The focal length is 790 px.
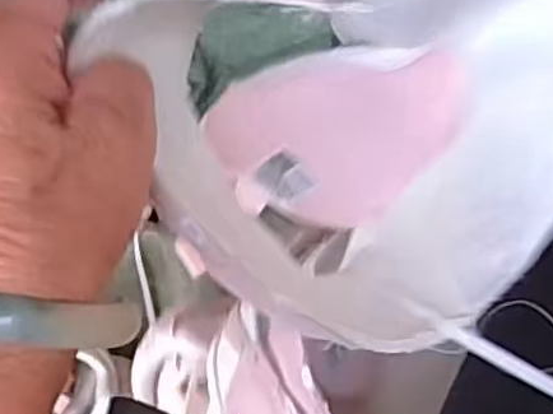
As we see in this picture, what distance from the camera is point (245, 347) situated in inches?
17.79

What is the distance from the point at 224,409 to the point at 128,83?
0.833ft

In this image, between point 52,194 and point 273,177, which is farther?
point 273,177

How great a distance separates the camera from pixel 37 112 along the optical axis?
231 mm

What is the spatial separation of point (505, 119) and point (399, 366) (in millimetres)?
271

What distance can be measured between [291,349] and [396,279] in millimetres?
118

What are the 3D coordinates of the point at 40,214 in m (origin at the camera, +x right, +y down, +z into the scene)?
(-0.063, 0.003, 0.225)

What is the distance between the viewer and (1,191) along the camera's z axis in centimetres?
22.6

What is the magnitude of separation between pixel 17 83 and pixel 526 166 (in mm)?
176

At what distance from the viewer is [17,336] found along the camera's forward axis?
225mm

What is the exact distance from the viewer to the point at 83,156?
232 millimetres

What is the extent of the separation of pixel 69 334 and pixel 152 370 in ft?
1.096

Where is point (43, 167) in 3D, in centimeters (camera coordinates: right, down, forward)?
(-6.2, -1.0, 22.7)

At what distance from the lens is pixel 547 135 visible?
28.5 cm

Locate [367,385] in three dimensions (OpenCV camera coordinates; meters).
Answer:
(0.061, 0.120, 0.518)

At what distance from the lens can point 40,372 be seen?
22.9cm

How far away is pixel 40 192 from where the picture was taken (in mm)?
226

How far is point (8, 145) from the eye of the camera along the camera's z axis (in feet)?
0.742

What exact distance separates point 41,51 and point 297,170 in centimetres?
13.1
